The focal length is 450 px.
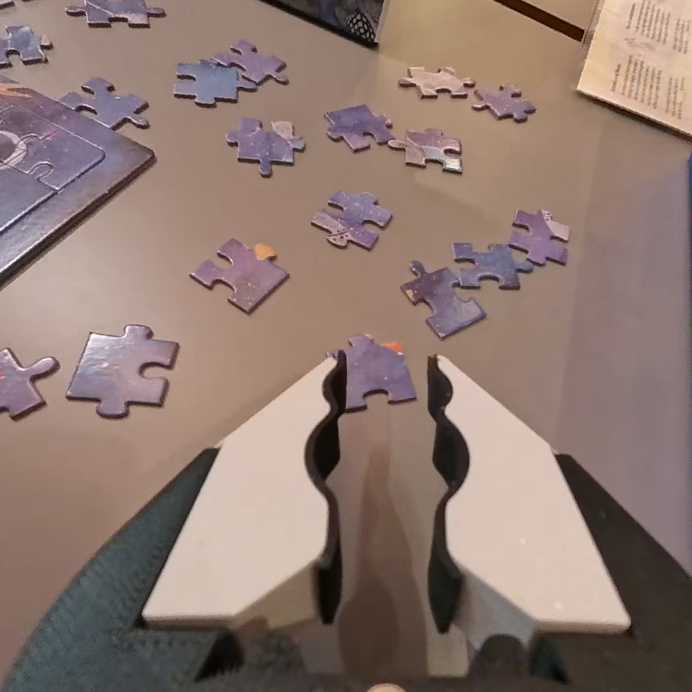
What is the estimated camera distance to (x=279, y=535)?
0.07 m

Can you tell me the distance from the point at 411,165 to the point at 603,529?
0.23 meters

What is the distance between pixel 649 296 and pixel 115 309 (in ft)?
0.81

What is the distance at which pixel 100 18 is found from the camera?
0.29 meters

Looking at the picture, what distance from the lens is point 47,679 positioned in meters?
0.06

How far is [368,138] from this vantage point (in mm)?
266

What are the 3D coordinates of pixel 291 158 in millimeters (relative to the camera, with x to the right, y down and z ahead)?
(-25, -92, 248)

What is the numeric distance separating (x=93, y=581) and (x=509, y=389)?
16.1 centimetres

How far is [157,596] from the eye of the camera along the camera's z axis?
65 millimetres

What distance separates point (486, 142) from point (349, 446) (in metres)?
0.20

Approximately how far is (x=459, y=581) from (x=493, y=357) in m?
0.14

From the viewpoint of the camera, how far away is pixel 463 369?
191mm

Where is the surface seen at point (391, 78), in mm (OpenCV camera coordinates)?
(30, -159, 297)

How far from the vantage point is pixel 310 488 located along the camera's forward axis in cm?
8.2

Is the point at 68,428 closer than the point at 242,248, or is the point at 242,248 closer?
the point at 68,428

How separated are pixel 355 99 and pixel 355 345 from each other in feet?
0.55

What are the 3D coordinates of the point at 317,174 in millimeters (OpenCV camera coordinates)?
(-12, -84, 246)

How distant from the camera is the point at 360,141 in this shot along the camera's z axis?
261 mm

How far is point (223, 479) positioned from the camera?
8.6cm
